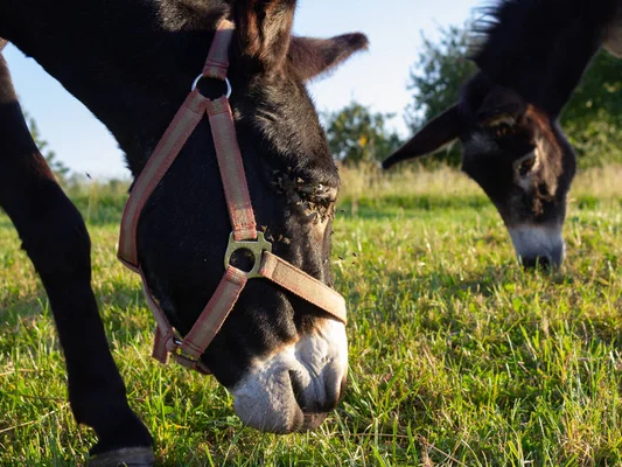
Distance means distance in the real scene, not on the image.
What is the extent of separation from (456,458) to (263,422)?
0.53m

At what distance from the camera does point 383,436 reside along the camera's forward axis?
1759mm

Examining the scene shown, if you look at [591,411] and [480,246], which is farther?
[480,246]

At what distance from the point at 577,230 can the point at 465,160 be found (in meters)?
1.25

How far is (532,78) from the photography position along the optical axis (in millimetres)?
4872

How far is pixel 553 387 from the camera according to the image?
1963 millimetres

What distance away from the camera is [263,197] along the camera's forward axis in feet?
5.28

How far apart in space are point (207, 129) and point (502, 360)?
1378 mm

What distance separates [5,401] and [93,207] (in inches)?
388

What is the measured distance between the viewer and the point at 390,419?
1834mm

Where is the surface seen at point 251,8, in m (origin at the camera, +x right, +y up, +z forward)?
(-0.15, 0.58, 1.52)

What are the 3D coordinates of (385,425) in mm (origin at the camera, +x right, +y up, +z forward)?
(230, -591, 1810)

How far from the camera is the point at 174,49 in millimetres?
1653

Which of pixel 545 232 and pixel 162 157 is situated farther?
pixel 545 232

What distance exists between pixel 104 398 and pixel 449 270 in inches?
96.2

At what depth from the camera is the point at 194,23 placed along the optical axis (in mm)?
1679

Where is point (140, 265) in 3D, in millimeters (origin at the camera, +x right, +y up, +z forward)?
(-499, -94, 1711)

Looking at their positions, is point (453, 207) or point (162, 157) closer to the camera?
point (162, 157)

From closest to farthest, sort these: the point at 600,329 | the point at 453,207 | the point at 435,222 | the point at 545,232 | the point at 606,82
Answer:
the point at 600,329
the point at 545,232
the point at 435,222
the point at 453,207
the point at 606,82

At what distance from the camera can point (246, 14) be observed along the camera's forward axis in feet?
5.00

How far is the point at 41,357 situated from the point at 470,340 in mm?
1725

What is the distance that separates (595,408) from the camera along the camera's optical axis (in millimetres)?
1722

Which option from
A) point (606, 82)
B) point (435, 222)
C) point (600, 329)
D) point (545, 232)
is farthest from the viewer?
point (606, 82)
